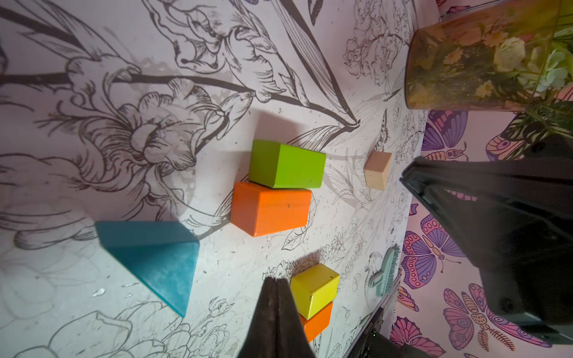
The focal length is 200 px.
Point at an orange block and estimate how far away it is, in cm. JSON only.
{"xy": [267, 210], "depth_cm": 13.7}
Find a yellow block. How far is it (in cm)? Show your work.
Position in the image: (315, 284)
Edges: (302, 272), (327, 304)
Apparent size = sqrt((327 - 302)^2 + (304 - 272)^2) = 41 px
Real size: about 4.4 cm
Distance from the camera = focal length * real size / apparent size = 200 * 4.4 / 41 = 21.5 cm
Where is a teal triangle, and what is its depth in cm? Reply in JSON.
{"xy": [156, 248], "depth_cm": 9.0}
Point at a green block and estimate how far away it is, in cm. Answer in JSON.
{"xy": [285, 166], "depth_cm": 14.2}
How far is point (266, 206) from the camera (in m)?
0.14
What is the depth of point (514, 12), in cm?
29.5
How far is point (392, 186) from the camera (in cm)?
46.1
